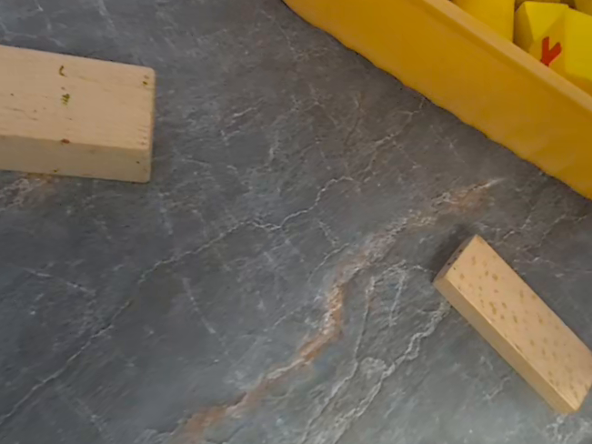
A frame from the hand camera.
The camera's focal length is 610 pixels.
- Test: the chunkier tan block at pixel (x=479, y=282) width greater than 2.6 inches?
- No
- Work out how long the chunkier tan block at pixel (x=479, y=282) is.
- 3.0 inches or so.
